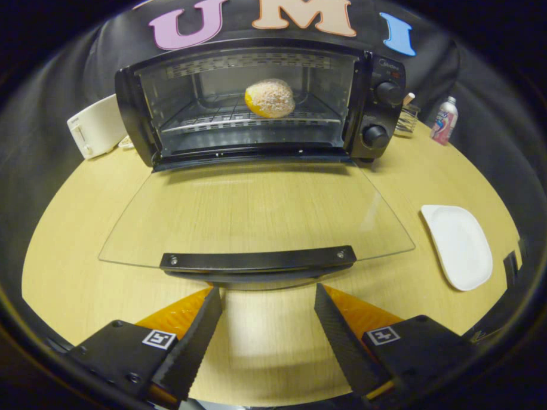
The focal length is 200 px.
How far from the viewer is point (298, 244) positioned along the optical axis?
0.181 m

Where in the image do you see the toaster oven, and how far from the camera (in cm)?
(211,92), 32.3 cm

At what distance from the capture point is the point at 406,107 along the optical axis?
33.1 centimetres

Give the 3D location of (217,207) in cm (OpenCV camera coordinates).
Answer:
(-6.3, 0.3, 21.1)

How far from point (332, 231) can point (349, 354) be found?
0.143 metres

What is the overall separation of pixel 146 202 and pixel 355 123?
291mm

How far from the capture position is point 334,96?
234 mm

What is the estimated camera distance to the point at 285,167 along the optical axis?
0.863ft

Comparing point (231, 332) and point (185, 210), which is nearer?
point (231, 332)

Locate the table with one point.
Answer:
(82,243)

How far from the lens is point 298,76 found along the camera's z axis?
1.029 ft

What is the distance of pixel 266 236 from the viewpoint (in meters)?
0.187

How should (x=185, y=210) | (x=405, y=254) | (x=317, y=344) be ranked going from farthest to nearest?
(x=185, y=210) → (x=405, y=254) → (x=317, y=344)

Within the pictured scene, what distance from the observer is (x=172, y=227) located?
19.2cm

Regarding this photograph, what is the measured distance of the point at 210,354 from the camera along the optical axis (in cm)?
10.5

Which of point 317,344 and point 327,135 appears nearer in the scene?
point 317,344

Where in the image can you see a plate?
[459, 245]

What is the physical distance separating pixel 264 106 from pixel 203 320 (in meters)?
0.218

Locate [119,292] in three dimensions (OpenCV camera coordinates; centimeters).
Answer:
(-15.9, 10.0, 13.4)

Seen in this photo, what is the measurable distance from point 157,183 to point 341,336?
0.285 metres
